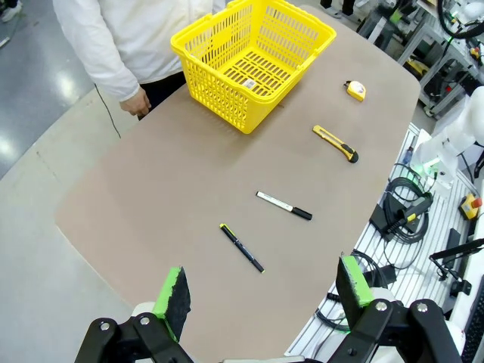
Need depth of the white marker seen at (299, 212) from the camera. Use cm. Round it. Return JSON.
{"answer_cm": 60}
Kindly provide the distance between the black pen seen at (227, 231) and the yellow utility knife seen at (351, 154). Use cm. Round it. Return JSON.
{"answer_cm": 38}
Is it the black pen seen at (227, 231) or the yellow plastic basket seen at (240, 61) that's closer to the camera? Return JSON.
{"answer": "black pen"}
